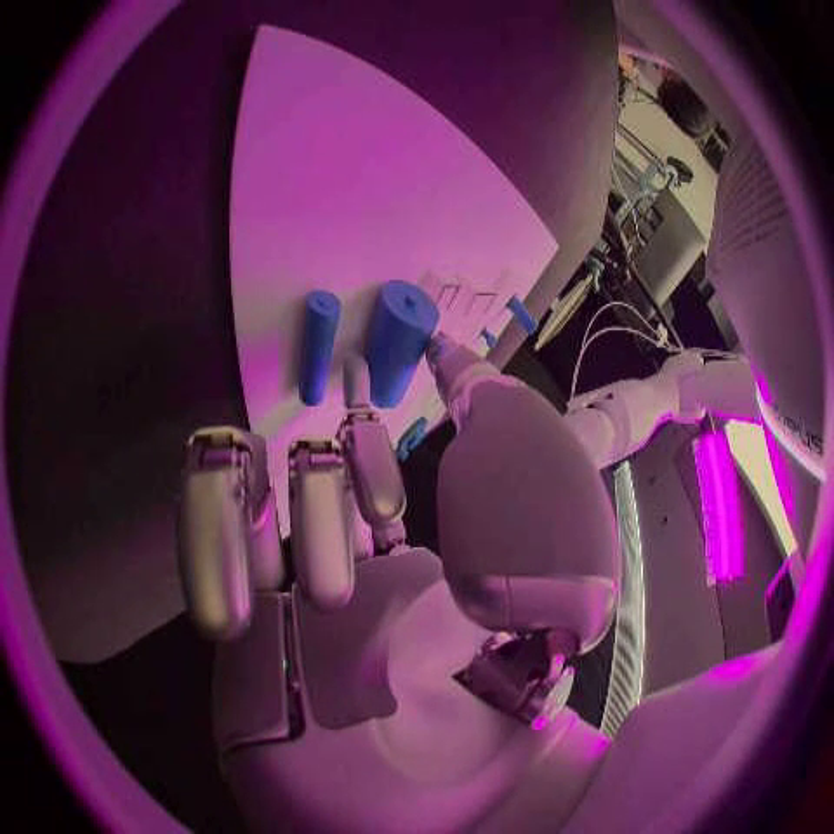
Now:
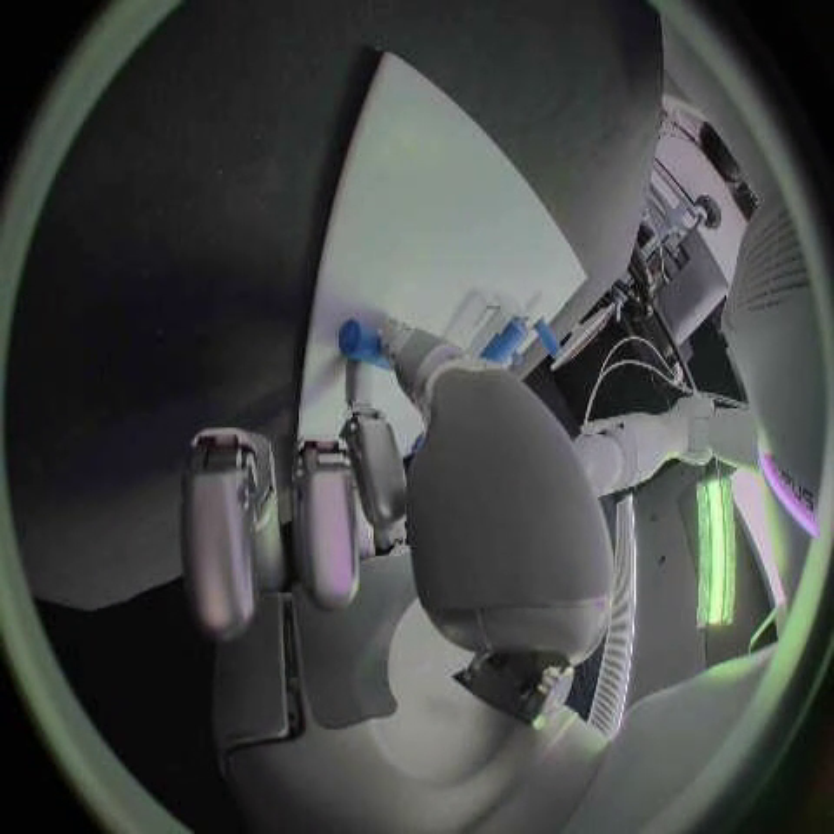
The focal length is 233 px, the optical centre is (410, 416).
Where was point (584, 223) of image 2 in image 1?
[548, 186]
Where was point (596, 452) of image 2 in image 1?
[587, 426]
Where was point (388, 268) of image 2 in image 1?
[318, 261]
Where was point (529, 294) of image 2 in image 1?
[496, 271]
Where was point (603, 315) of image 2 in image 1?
[582, 288]
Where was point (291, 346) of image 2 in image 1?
[227, 366]
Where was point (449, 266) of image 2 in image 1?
[393, 248]
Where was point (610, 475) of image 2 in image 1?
[603, 447]
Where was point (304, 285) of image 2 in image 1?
[226, 298]
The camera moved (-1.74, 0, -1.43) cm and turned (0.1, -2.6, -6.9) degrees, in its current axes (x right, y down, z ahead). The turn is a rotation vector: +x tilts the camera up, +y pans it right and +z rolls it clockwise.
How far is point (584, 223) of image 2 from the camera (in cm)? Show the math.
In image 1: (548, 186)
Lens distortion: too large to triangulate
Depth by eye ≈ 15.7 cm
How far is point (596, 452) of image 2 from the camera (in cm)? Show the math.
In image 1: (587, 426)
Lens distortion: too large to triangulate
Depth by eye ≈ 30.9 cm
